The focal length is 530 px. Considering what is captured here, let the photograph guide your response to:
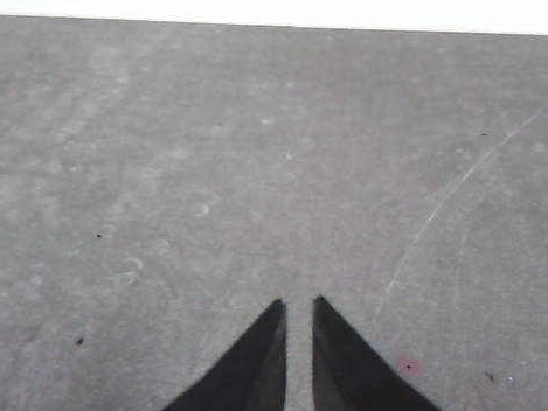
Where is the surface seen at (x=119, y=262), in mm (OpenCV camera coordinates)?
(-89, 33, 311)

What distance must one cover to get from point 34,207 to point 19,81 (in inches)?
8.97

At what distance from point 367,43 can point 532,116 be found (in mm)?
232

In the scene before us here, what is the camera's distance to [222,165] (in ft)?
1.31

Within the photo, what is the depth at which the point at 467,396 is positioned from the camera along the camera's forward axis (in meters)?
0.24

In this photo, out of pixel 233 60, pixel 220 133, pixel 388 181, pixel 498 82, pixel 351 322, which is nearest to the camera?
pixel 351 322

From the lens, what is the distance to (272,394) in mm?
98

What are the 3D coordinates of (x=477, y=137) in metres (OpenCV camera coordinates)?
(0.173, -0.058, 0.441)

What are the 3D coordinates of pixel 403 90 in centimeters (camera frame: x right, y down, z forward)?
(13.0, -11.6, 52.1)

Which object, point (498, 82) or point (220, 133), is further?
point (498, 82)

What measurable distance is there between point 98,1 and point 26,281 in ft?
1.64

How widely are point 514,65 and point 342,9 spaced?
8.68 inches

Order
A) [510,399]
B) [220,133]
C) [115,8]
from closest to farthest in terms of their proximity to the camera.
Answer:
1. [510,399]
2. [220,133]
3. [115,8]

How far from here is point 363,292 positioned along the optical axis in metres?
0.29

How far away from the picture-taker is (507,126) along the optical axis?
45.8 centimetres

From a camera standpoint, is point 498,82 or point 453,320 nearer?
point 453,320

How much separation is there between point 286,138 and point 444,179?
0.433 ft

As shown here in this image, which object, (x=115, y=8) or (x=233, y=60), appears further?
(x=115, y=8)

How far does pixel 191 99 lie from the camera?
0.50 m

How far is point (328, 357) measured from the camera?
0.308 feet

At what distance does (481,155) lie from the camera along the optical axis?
16.39 inches

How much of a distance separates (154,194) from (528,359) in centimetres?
24.9

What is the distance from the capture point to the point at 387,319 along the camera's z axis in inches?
10.83
